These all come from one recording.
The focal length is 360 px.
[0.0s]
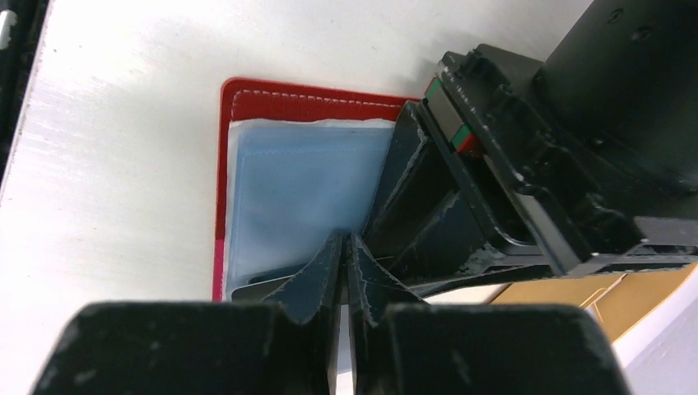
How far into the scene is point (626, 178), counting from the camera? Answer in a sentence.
Point (626, 178) has a depth from the camera of 91 millimetres.
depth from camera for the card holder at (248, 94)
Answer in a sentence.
Measured from the camera, the card holder at (248, 94) is 112 millimetres away.
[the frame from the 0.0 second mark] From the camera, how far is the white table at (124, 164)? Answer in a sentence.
The distance from the camera to the white table at (124, 164) is 108 millimetres.
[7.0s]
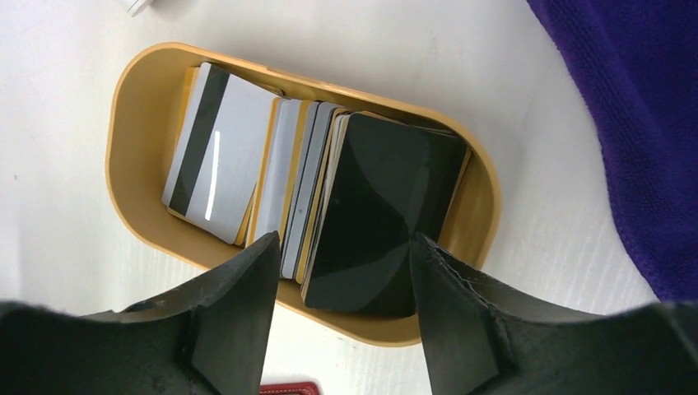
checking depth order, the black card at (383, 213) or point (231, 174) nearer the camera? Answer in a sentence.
Between the black card at (383, 213) and point (231, 174), the one that comes first in depth is the black card at (383, 213).
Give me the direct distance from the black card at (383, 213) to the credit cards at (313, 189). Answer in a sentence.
Going straight from the black card at (383, 213) to the credit cards at (313, 189) covers 34 millimetres.
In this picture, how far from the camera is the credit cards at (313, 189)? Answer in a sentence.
In this image, the depth of the credit cards at (313, 189) is roughly 162 millimetres.
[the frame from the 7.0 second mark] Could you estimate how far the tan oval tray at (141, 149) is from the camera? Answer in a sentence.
The camera sees the tan oval tray at (141, 149) at a depth of 192 millimetres.
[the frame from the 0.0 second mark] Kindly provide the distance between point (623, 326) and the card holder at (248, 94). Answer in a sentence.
The real-world distance between point (623, 326) and the card holder at (248, 94) is approximately 314 millimetres.
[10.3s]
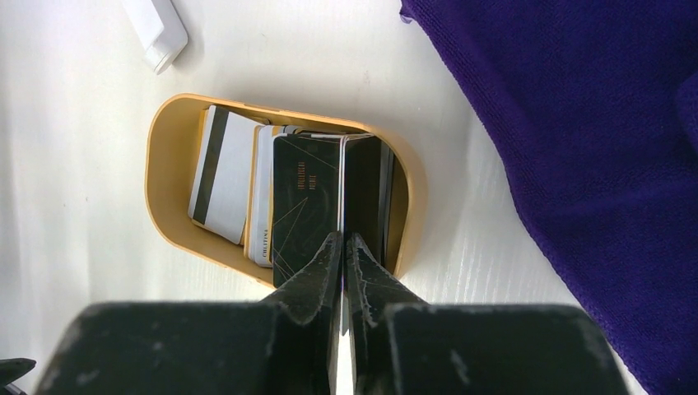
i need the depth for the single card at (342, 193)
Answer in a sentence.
The estimated depth of the single card at (342, 193) from the camera is 160 millimetres.
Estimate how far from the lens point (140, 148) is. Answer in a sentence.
The scene depth at point (140, 148) is 314 millimetres.
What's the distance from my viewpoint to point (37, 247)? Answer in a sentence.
Seen from the camera, point (37, 247) lies at a depth of 414 millimetres.
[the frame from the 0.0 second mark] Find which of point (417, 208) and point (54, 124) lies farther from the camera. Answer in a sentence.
Of point (417, 208) and point (54, 124), the camera is farther from point (417, 208).
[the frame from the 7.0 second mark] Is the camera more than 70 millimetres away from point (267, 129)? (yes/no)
Yes
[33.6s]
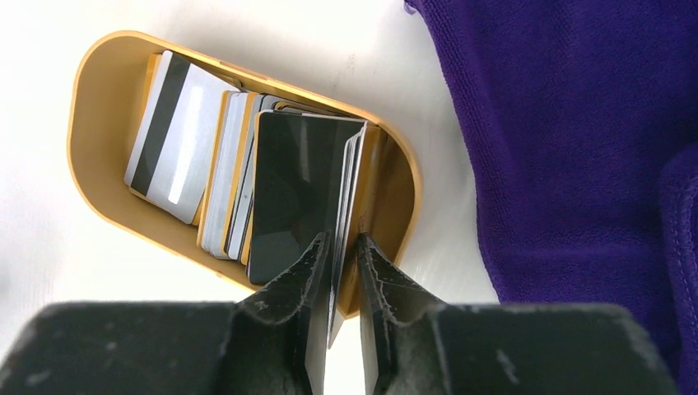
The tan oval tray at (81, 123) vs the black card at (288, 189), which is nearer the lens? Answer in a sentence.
Comparing the tan oval tray at (81, 123) and the black card at (288, 189), the smaller distance from the camera belongs to the black card.
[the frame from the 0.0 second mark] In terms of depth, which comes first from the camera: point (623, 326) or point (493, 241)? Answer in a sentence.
Of point (623, 326) and point (493, 241), nearest the camera position is point (493, 241).
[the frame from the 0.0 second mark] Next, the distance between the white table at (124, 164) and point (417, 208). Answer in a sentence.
The 3D distance between the white table at (124, 164) and point (417, 208) comes to 102 millimetres.
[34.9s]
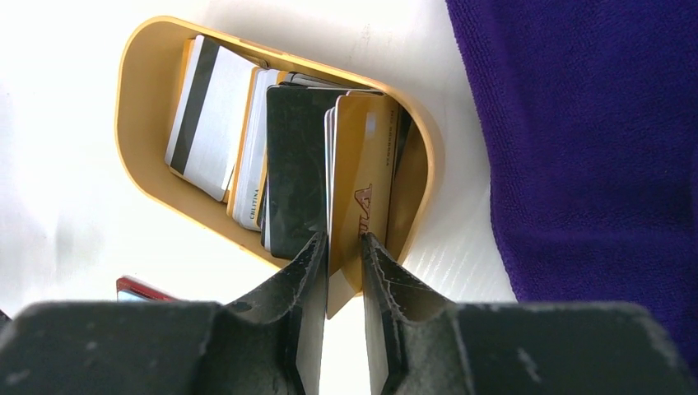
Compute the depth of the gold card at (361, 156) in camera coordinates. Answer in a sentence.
The distance from the camera to the gold card at (361, 156) is 145 millimetres.
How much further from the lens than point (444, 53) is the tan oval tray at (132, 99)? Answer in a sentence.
The depth of the tan oval tray at (132, 99) exceeds that of point (444, 53) by 44 millimetres.
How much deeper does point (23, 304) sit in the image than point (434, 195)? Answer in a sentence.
The depth of point (23, 304) minus the depth of point (434, 195) comes out to 216 millimetres.
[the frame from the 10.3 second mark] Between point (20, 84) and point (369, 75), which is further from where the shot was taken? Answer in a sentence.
Looking at point (369, 75) and point (20, 84), the one further back is point (20, 84).
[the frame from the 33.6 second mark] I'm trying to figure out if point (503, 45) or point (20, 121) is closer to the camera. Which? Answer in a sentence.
Out of point (503, 45) and point (20, 121), closest to the camera is point (503, 45).
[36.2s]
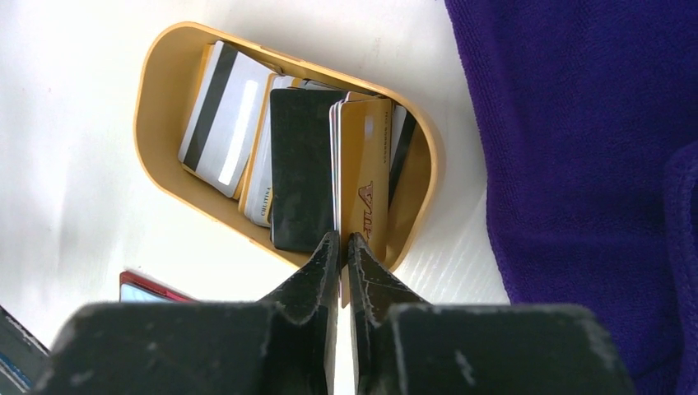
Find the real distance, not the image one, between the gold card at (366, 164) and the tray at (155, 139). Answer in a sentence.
The tray at (155, 139) lies at a distance from the gold card at (366, 164) of about 160 millimetres.
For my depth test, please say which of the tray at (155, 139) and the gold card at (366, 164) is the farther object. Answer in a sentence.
Of the tray at (155, 139) and the gold card at (366, 164), the camera is farther from the tray.
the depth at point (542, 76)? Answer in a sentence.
The camera sees point (542, 76) at a depth of 166 millimetres.
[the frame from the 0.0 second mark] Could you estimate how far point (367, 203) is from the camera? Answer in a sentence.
Point (367, 203) is at a depth of 153 millimetres.
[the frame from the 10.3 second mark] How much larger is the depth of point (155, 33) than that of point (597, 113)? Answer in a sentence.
Point (155, 33) is more remote from the camera than point (597, 113) by 99 millimetres.
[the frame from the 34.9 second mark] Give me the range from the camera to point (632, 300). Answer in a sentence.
The scene depth at point (632, 300) is 150 millimetres.
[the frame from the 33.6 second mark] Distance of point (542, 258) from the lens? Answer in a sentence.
The photo places point (542, 258) at a depth of 171 millimetres.
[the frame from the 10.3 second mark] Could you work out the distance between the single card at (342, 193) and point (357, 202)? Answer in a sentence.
Point (357, 202) lies at a distance from the single card at (342, 193) of about 9 millimetres.
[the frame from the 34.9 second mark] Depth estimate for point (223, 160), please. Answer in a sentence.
From the look of it, point (223, 160) is 209 millimetres from the camera.
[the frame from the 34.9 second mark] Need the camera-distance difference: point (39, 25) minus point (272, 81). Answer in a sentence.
Subtracting the depth of point (272, 81) from that of point (39, 25) gives 110 millimetres.
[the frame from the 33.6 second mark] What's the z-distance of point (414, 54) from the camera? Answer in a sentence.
The camera is separated from point (414, 54) by 178 millimetres.
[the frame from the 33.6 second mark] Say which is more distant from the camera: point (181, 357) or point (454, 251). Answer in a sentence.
For point (181, 357) versus point (454, 251), the deeper object is point (454, 251).
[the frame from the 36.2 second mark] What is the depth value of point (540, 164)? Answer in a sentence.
From where the picture was taken, point (540, 164) is about 169 millimetres away.
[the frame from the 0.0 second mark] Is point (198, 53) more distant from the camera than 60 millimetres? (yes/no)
Yes
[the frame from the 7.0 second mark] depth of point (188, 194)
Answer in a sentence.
The range from the camera to point (188, 194) is 194 millimetres.
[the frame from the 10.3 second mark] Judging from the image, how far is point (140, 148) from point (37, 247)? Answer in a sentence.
The direct distance between point (140, 148) and point (37, 247) works out to 229 millimetres.
